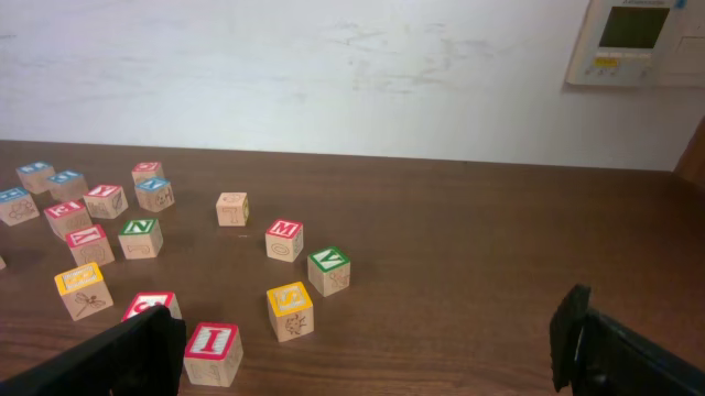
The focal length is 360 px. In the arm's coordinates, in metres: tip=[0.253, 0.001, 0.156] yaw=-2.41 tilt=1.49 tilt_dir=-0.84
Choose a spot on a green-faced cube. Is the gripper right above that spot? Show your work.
Green-faced cube: at (328, 263)
Where the gripper would land: below the picture
Gap right in the picture ≈ -0.017 m
Gap up in the picture ≈ 0.191 m
Picture right, in the arm's axes = (cos(yaw), sin(yaw)) = (cos(-2.41), sin(-2.41)) = (-0.744, -0.668)
Picture up, in the arm's axes = (-sin(yaw), cos(yaw)) = (0.668, -0.744)
Move = gap right × picture right + gap up × picture up = -0.017 × (-0.744, -0.668) + 0.191 × (0.668, -0.744) = (0.140, -0.131) m
Target = tip + move = (0.253, 0.001) + (0.140, -0.131) = (0.393, -0.130) m
Length of the move = √(0.140² + (-0.131)²) = 0.192 m
Lined up (within 0.02 m)? 0.192 ≥ 0.02, so no
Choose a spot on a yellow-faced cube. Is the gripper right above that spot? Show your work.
Yellow-faced cube: at (290, 304)
Where the gripper would land: below the picture
Gap right in the picture ≈ -0.045 m
Gap up in the picture ≈ 0.140 m
Picture right, in the arm's axes = (cos(yaw), sin(yaw)) = (cos(-2.41), sin(-2.41)) = (-0.744, -0.668)
Picture up, in the arm's axes = (-sin(yaw), cos(yaw)) = (0.668, -0.744)
Move = gap right × picture right + gap up × picture up = -0.045 × (-0.744, -0.668) + 0.140 × (0.668, -0.744) = (0.127, -0.074) m
Target = tip + move = (0.253, 0.001) + (0.127, -0.074) = (0.380, -0.073) m
Length of the move = √(0.127² + (-0.074)²) = 0.147 m
Lined up (within 0.02 m)? 0.147 ≥ 0.02, so no
